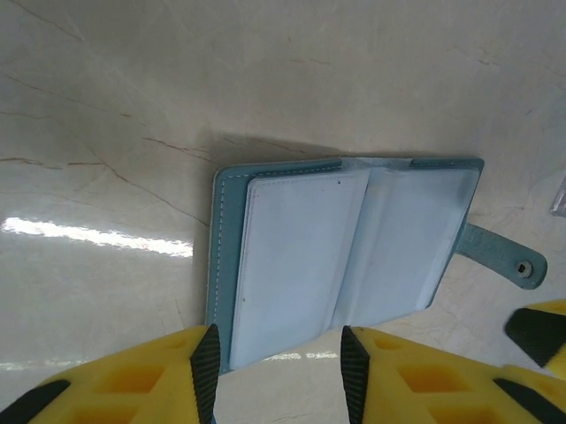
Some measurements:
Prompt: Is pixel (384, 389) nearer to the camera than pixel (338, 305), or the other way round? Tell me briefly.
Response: Pixel (384, 389), I think.

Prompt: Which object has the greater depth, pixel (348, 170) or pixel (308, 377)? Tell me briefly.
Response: My answer is pixel (308, 377).

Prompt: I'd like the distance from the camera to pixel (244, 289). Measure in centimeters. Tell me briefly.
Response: The depth is 14.6 cm.

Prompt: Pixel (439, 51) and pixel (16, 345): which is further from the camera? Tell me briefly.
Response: My answer is pixel (439, 51).

